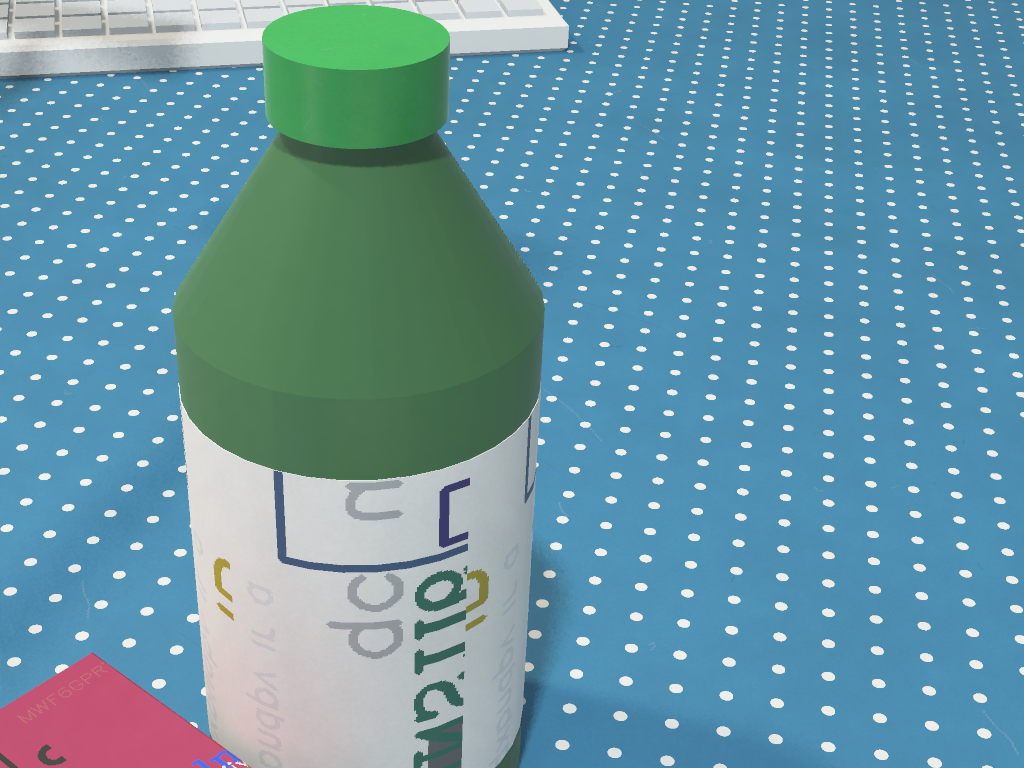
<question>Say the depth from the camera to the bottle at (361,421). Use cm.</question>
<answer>About 25.3 cm.</answer>
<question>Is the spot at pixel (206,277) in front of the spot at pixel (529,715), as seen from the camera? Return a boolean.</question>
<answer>True</answer>
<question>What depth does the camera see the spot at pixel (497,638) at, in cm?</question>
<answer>About 29.5 cm.</answer>
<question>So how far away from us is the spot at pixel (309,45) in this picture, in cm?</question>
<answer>About 24.8 cm.</answer>
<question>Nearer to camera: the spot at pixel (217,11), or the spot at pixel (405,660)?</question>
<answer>The spot at pixel (405,660).</answer>
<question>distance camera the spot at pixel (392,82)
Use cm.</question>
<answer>About 24.2 cm.</answer>
